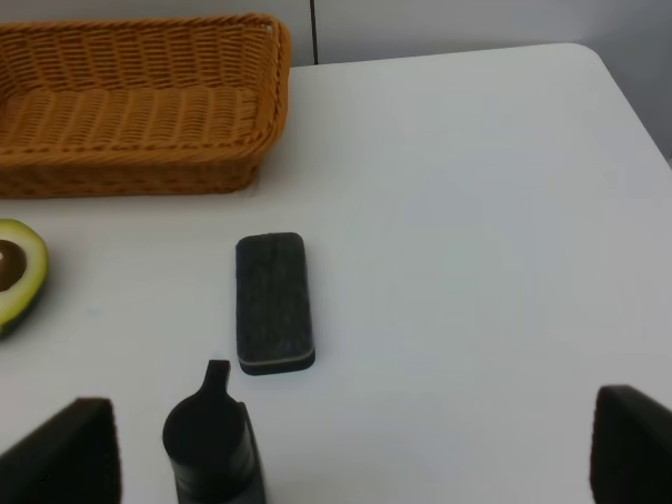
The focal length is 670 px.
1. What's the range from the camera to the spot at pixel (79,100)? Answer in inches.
around 24.9 inches
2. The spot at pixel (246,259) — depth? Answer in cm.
around 47.4 centimetres
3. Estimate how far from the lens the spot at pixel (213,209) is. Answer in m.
around 0.531 metres
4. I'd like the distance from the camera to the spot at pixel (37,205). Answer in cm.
around 54.1 centimetres
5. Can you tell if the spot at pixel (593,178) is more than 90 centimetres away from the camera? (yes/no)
no
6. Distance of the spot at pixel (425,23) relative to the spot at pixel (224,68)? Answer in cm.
around 19.8 centimetres
